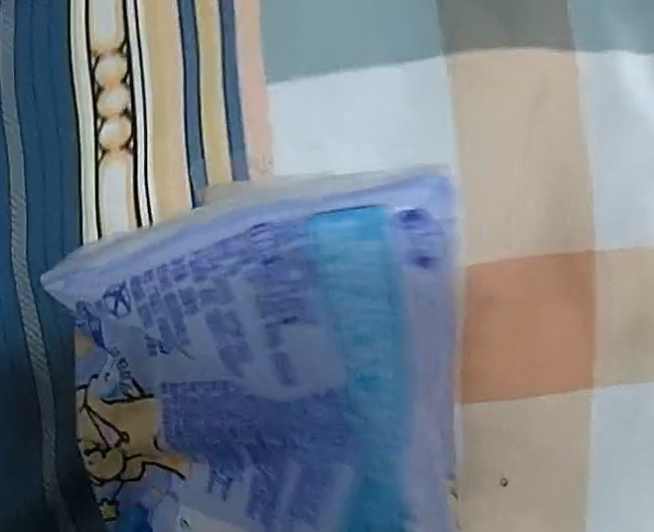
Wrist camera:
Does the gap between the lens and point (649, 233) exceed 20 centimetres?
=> Nope.
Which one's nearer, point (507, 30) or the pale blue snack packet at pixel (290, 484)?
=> The pale blue snack packet at pixel (290, 484).
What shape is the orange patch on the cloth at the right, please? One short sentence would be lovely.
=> The orange patch is roughly rectangular.
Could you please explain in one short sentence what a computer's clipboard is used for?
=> It temporarily holds copied or cut content so that you can paste it elsewhere.
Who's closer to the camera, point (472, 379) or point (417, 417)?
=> Point (417, 417).
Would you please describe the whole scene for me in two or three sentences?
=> A soft plastic package with a bluish-purple tint and blurry printing lies on top of patterned fabric. The cloth to the right has large blocks of colour, while the material to the left has dark blue areas and decorative stripes. The view is close up and somewhat blurry.
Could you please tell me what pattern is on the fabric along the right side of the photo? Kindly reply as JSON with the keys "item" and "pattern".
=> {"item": "fabric on the right side", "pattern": "checked"}
